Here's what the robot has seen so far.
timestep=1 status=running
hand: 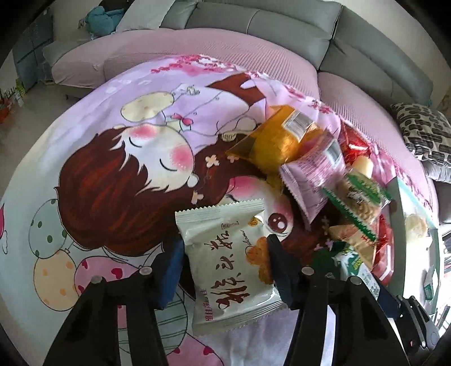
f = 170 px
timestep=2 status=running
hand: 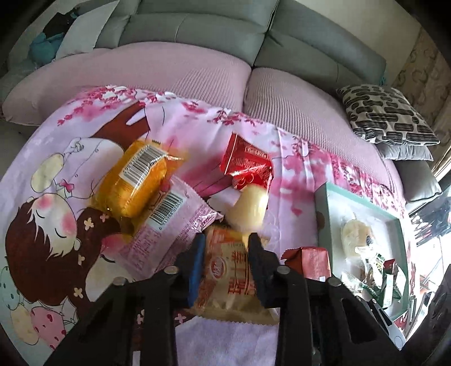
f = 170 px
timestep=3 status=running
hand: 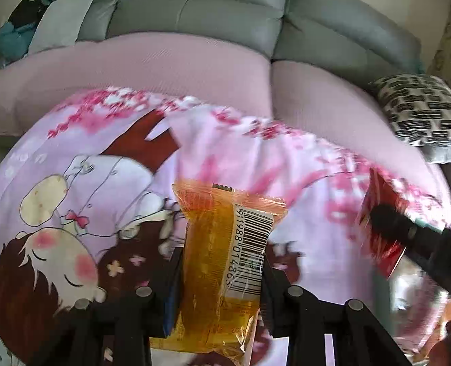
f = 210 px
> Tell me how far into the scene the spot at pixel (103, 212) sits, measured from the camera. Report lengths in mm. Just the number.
165
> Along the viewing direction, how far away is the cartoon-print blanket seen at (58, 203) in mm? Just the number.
155
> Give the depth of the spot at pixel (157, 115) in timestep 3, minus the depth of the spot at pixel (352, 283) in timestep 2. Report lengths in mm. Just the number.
106
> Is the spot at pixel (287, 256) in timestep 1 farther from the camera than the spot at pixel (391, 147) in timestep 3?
No
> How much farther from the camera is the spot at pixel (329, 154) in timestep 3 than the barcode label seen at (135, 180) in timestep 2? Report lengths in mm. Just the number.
167
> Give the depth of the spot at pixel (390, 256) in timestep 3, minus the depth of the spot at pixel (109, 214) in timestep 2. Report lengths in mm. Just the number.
-46
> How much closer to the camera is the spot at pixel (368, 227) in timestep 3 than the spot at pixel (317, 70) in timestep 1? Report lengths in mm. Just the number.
506
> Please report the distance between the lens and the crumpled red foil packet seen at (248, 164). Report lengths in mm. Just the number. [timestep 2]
178
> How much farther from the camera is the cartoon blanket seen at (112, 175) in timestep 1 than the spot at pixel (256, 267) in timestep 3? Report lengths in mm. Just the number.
44
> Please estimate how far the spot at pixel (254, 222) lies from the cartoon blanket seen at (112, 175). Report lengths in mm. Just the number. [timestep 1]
128
